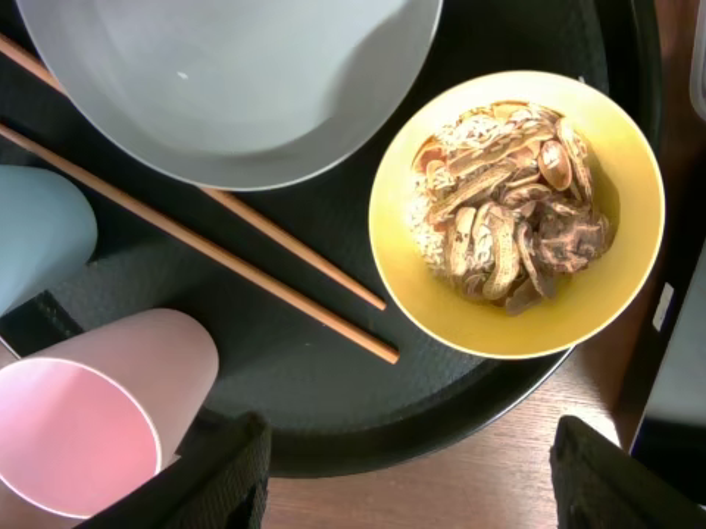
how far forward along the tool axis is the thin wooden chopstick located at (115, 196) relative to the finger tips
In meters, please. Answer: 0.166m
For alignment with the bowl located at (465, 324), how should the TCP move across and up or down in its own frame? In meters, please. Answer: Right 0.027m and down 0.049m
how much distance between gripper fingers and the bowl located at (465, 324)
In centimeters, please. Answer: 13.5cm
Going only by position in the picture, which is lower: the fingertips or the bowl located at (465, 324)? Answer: The fingertips
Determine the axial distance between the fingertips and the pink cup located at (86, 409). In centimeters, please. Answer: 9.9cm
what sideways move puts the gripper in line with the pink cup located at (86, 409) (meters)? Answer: Left 0.150m
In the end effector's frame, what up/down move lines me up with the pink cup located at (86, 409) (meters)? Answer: Down 0.082m
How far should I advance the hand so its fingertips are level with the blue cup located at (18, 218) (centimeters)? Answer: 11.6cm
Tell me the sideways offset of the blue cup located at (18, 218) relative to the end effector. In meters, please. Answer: Left 0.164m
